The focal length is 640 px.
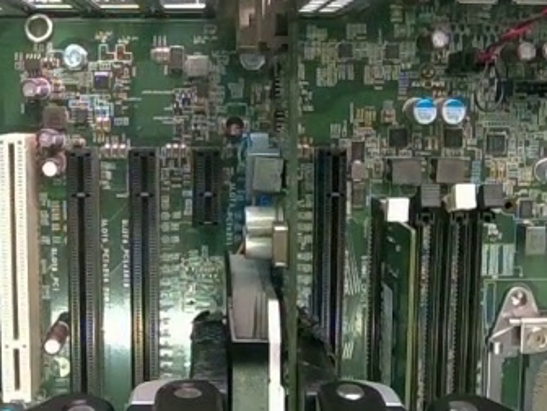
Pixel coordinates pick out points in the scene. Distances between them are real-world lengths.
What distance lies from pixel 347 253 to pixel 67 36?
0.386 feet

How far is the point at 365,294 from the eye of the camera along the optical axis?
22.6cm

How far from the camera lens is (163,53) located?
0.20 metres

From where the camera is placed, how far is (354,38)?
0.21m

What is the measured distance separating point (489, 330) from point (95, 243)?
13.9 centimetres

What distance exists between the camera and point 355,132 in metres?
0.22

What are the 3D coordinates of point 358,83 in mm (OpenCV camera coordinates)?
(28, -41, 214)

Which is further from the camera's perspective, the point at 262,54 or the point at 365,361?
the point at 365,361

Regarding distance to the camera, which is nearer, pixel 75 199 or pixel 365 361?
pixel 75 199

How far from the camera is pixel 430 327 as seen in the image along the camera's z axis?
229mm

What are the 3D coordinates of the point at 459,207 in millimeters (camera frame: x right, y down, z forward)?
(58, 0, 206)

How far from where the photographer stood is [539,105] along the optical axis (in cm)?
22.2

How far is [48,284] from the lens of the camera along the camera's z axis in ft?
0.70

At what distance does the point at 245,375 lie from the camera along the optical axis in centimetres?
13.8

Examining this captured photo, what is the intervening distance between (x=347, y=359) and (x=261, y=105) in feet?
0.30

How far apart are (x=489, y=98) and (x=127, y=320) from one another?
14.3 cm
